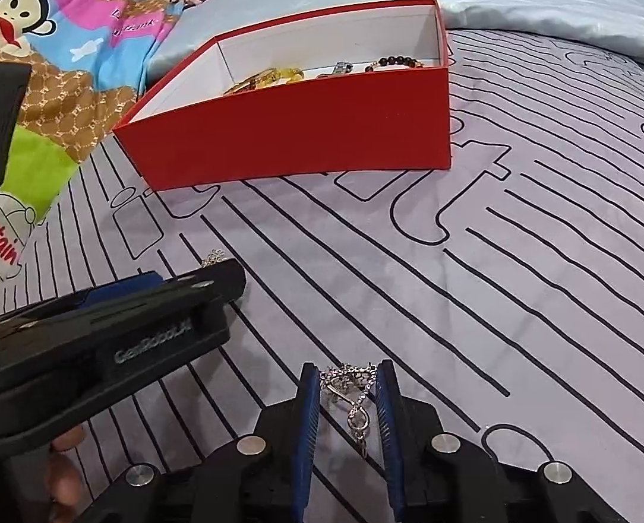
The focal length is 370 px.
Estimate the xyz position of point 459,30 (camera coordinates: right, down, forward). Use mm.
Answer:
(154, -275, 349)

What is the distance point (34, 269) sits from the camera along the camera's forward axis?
0.27 meters

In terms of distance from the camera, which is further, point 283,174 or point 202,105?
point 283,174

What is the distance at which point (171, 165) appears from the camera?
0.25 m

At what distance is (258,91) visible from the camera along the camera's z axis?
0.609ft

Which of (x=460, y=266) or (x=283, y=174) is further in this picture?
(x=283, y=174)

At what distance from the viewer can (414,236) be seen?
0.18m

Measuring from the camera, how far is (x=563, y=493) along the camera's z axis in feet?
0.17

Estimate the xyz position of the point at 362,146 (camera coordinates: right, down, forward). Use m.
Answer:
(0.022, -0.067, 0.206)

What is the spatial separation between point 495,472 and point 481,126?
226 mm

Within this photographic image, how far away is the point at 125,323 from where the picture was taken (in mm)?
84

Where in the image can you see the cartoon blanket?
(9, 5)

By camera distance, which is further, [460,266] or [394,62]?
[394,62]

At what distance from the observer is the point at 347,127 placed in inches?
7.73

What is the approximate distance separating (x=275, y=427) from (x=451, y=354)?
0.09 metres

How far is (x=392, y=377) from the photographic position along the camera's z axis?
10.8 centimetres

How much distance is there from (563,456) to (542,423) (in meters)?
0.02
